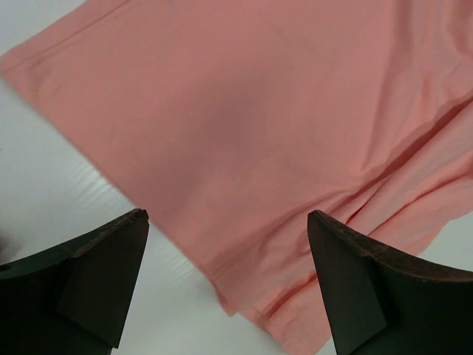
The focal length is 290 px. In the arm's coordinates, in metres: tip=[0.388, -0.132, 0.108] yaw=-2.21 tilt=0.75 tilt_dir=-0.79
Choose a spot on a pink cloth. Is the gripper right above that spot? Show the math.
Pink cloth: at (239, 117)
Spot straight below the gripper: (216, 184)
Error right in the picture ≈ 0.019 m
Error up in the picture ≈ 0.054 m
Picture right, in the arm's axes = (cos(yaw), sin(yaw)) = (cos(-2.21), sin(-2.21)) = (-0.597, -0.803)
Picture up, in the arm's axes = (-sin(yaw), cos(yaw)) = (0.803, -0.597)
Move = error right × picture right + error up × picture up = 0.019 × (-0.597, -0.803) + 0.054 × (0.803, -0.597) = (0.032, -0.047) m
Goal = tip + move = (0.388, -0.132) + (0.032, -0.047) = (0.420, -0.179) m
Distance to move = √(0.032² + (-0.047)²) = 0.057 m
Lined up (within 0.02 m)? 0.057 ≥ 0.02, so no
